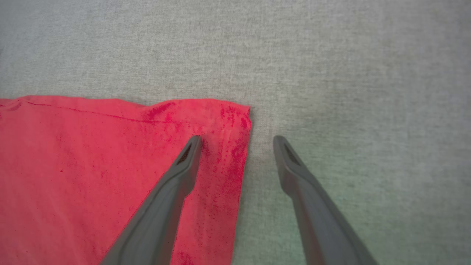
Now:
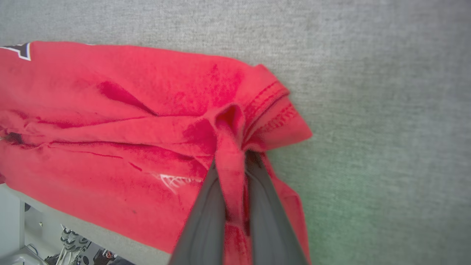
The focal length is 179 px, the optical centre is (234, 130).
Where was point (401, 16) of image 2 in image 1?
[279, 225]
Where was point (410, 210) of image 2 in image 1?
out of view
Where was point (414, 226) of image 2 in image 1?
out of view
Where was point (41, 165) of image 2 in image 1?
out of view
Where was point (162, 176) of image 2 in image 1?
out of view
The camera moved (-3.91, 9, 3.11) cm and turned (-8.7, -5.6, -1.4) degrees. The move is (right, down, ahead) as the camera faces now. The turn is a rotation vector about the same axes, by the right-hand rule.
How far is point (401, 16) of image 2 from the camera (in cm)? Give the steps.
Match in image 1: (279, 225)
Lens distortion: too large to triangulate
Depth by eye ≈ 7.4 cm
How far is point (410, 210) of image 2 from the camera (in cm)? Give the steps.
Match in image 1: out of view, so can't triangulate
Depth by eye ≈ 8.1 cm
